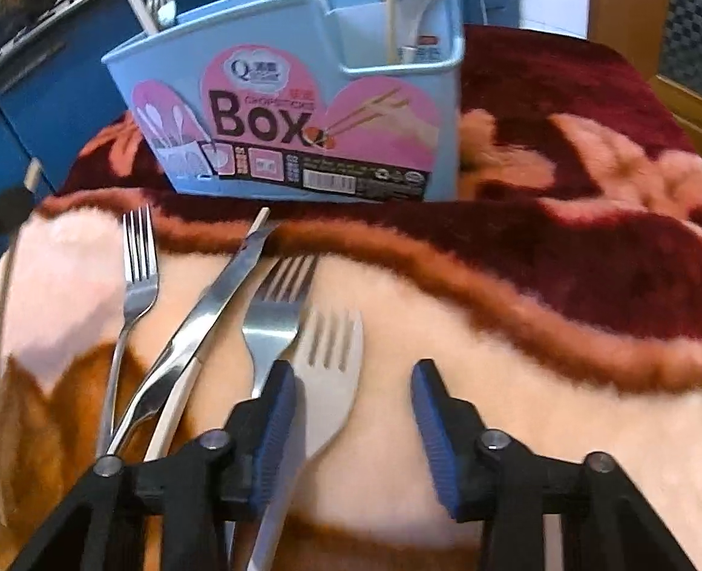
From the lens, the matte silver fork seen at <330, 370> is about 13 cm away.
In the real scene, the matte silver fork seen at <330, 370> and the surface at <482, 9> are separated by 134 cm, point to point.
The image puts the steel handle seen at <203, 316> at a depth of 15 cm.
